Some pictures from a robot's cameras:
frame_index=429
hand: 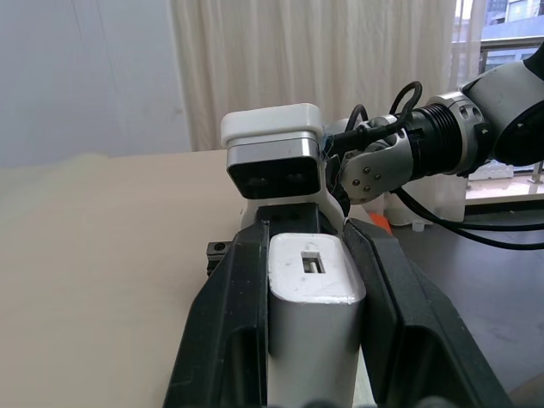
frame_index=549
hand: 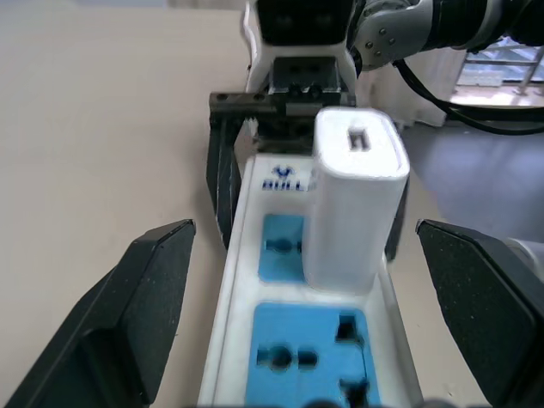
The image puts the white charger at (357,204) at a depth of 95 mm.
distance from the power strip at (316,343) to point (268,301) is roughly 21 mm
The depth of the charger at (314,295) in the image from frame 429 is 75 mm.
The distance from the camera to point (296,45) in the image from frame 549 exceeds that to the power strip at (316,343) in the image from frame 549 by 67 mm.
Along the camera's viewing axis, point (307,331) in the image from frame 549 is 104 mm out.
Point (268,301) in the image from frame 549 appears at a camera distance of 114 mm.
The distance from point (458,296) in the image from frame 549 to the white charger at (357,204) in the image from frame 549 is 34 mm.
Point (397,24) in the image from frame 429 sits 1315 mm from the camera.
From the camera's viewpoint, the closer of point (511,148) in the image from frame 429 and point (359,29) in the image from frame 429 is point (511,148) in the image from frame 429.
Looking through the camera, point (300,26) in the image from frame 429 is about 1306 mm away.
